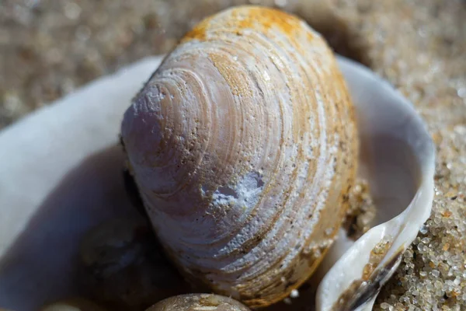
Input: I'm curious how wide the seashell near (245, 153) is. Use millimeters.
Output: 16 mm
